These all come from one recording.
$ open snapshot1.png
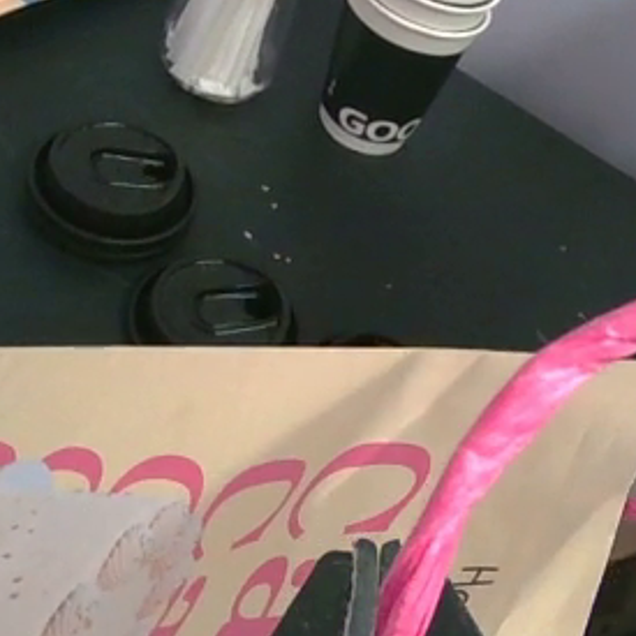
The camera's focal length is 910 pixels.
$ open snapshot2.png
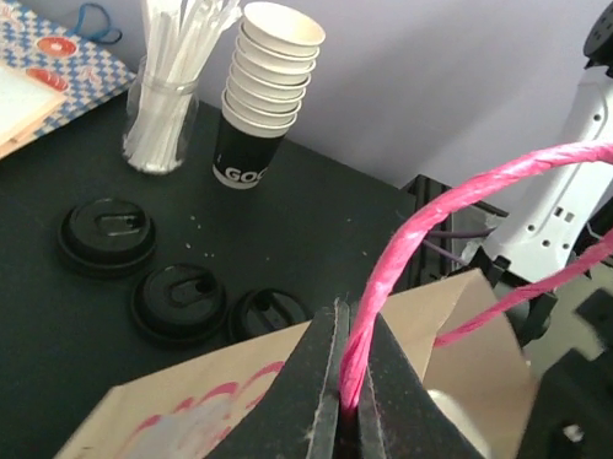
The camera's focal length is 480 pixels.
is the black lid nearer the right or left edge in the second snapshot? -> left
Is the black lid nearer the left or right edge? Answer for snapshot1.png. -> left
